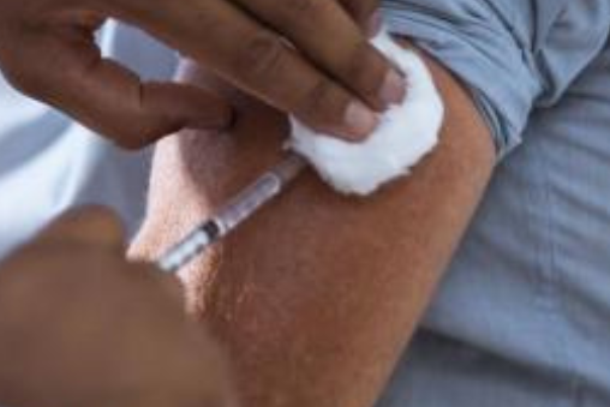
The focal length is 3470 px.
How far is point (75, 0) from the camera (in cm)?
98.7
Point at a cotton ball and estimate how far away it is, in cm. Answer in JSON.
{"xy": [387, 136], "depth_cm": 96.4}
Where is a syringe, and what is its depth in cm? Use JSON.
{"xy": [231, 214], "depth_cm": 98.7}
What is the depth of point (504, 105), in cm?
99.5
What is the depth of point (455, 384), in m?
1.03
